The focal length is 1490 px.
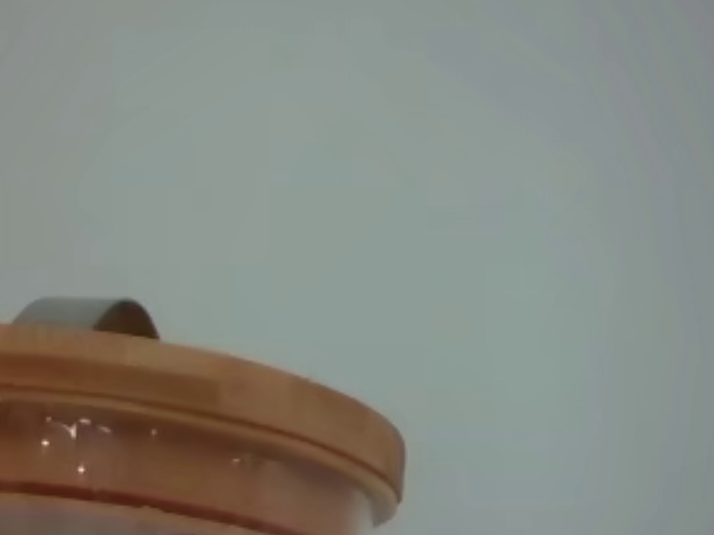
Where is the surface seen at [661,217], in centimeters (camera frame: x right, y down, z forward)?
(12.4, -2.0, 62.5)

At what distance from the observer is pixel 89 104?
55.0 centimetres

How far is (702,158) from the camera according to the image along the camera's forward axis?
634mm

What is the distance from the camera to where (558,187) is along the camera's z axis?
61.1cm

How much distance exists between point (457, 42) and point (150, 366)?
361mm

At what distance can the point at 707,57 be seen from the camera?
0.639 metres

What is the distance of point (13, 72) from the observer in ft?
1.778

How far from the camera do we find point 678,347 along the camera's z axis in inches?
24.45

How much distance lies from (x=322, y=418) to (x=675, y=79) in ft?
1.259

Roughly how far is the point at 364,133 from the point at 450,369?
9.8 centimetres

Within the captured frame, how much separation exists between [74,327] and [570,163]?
356 mm

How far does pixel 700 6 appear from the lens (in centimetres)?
64.0

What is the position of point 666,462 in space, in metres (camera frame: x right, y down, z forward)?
(0.124, 0.079, 0.612)

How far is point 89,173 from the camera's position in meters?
0.544

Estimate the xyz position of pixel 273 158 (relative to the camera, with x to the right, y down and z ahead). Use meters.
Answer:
(-0.032, -0.042, 0.572)

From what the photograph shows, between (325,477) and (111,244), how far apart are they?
261 millimetres

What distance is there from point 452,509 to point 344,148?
5.72 inches

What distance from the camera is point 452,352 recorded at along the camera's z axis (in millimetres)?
583
